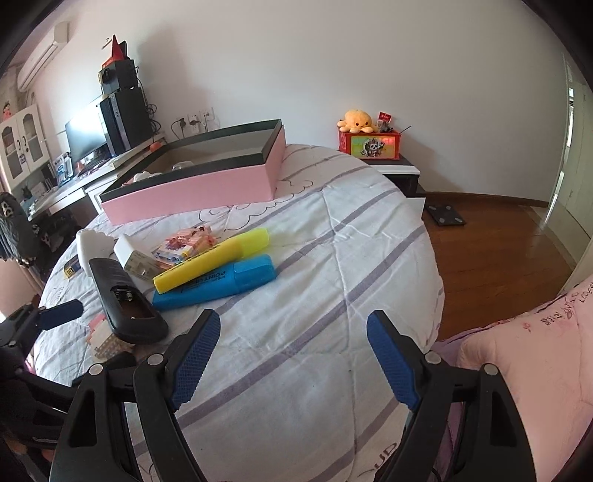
- What distance is the surface at (x=212, y=96) from the camera at in m? Leave out the unit.
= 1.067
- What distance is the surface at (x=308, y=148) from the camera at in m? Leave out the unit.
= 0.386
- What distance is the surface at (x=421, y=356) from the camera at in m? Leave out the unit.
= 0.070
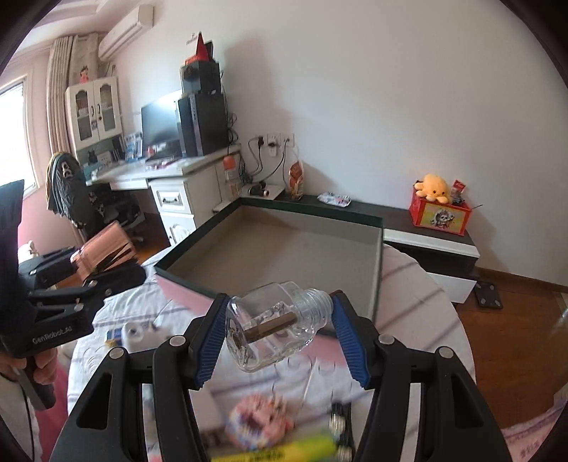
- What distance is the surface at (x=193, y=236) from the camera at in m? Leave out the unit.
= 0.333
- What distance is the surface at (x=391, y=149) from the camera at in m? Leave out the unit.
= 1.023
- What distance is the surface at (x=338, y=176) from the camera at in m? Leave out the unit.
= 1.233
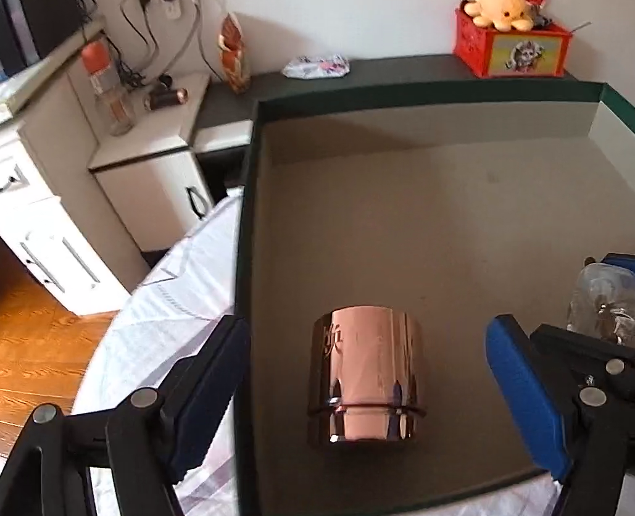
- What distance is the surface at (x=170, y=108) from the camera at in m? Leave out the unit.
= 0.934
- What distance is the surface at (x=469, y=370) from the camera at in m? Leave out the unit.
= 0.165
- What distance is the surface at (x=592, y=115) from the camera at in m? Leave out the unit.
= 0.243
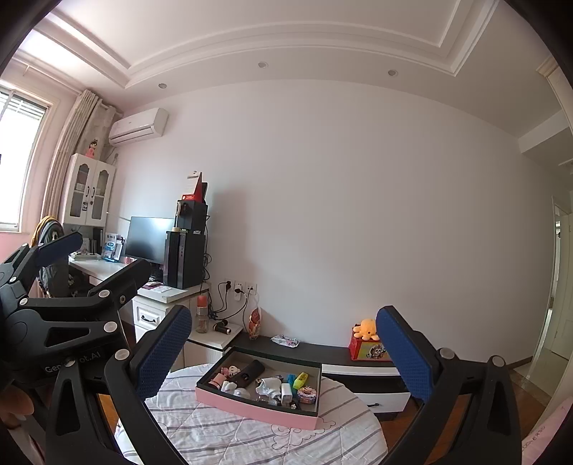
- What distance is the surface at (x=110, y=151) from the camera at in m? Leave out the unit.
= 1.957
- What distance is the surface at (x=288, y=82) from the camera at in m? Leave out the unit.
= 1.614
- What distance is the surface at (x=164, y=229) from the camera at in m? Leave out the unit.
= 1.553
